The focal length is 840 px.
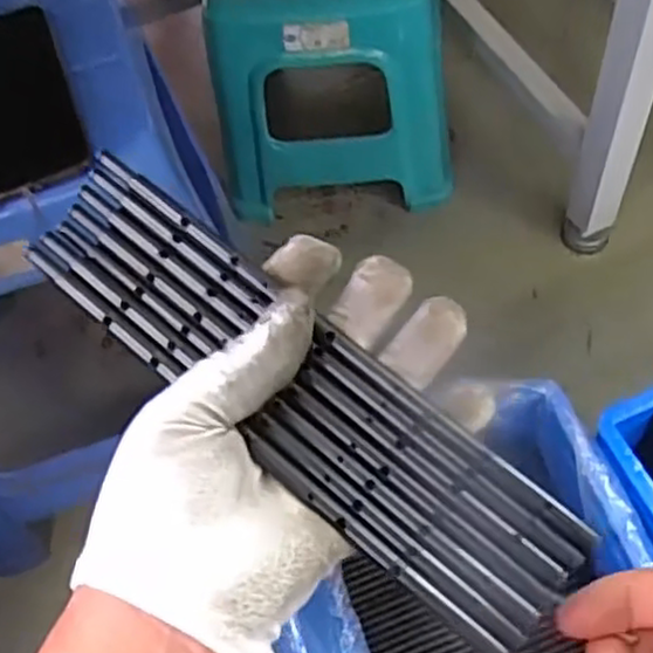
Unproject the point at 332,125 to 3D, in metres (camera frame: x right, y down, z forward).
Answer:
(0.010, -0.282, 1.197)

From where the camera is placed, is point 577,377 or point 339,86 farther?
point 339,86

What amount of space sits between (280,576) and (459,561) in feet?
0.203

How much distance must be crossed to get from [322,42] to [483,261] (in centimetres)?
31.4

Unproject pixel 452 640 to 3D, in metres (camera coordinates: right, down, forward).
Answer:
(0.115, 0.288, 0.750)

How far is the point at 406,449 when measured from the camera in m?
0.286

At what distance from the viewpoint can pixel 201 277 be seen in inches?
12.22

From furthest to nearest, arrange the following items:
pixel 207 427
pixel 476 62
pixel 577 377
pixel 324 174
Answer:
pixel 476 62 > pixel 324 174 > pixel 577 377 > pixel 207 427

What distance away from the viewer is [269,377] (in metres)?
0.276

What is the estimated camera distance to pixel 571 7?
1.144m

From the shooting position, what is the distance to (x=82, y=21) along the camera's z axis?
0.595m

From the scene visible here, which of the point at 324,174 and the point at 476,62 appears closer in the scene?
the point at 324,174

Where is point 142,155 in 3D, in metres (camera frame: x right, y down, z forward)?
(-0.115, -0.107, 0.536)

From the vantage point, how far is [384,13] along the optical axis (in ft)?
2.754

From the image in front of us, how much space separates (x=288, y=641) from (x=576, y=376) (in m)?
0.421

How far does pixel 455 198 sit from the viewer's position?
1.044 meters

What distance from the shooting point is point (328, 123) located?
3.915 ft

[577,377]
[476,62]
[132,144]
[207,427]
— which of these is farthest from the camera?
[476,62]

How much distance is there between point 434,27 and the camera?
871mm

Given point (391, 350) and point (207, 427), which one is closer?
point (207, 427)

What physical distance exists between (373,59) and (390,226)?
0.212 metres

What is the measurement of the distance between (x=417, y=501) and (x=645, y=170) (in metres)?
0.895

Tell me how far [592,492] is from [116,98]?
49.5cm
